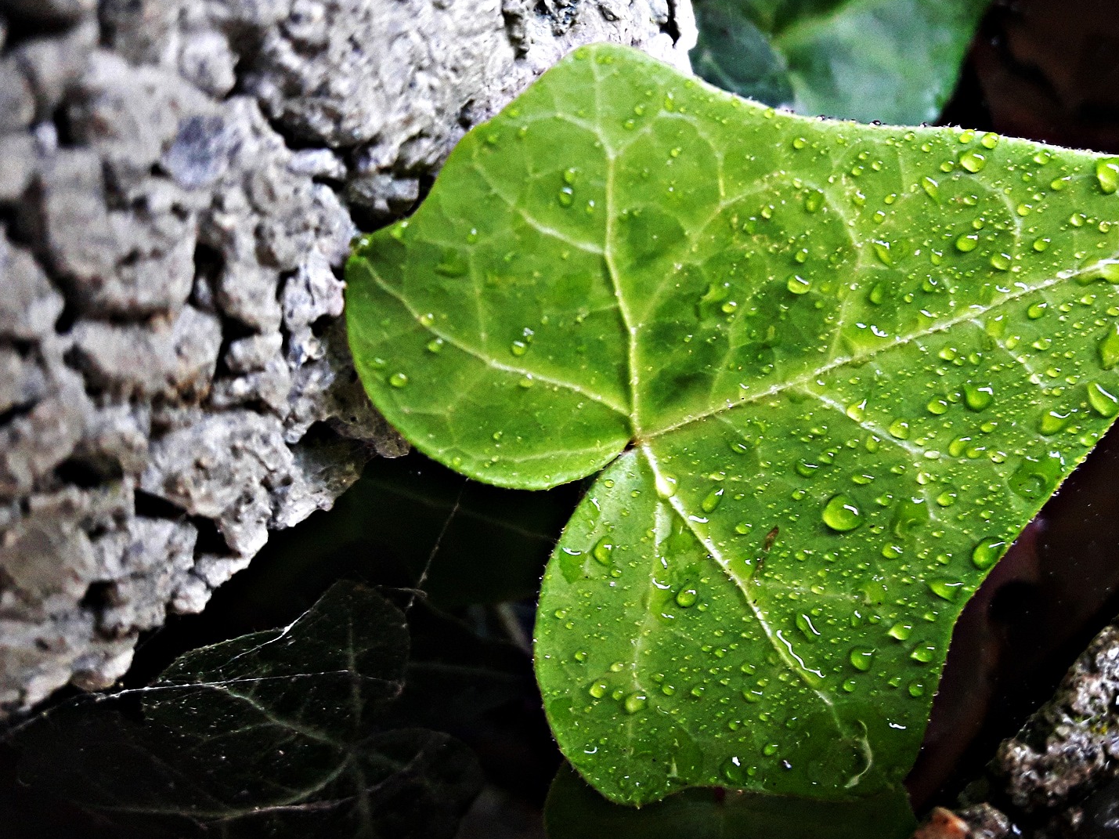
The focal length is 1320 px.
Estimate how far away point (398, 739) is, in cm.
10.5
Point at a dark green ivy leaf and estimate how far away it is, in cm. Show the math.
Position in the image: (279, 763)
Edge pixels: (31, 727), (478, 790)
Apparent size = √((478 − 31)² + (790 − 727)²) = 451 px
Actual size ≈ 3.5 cm
Depth = focal length × actual size / apparent size = 1320 × 3.5 / 451 = 10.2 cm
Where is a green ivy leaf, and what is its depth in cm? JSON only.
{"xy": [767, 392], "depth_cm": 9.1}
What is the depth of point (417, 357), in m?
0.088
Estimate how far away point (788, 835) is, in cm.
9.6
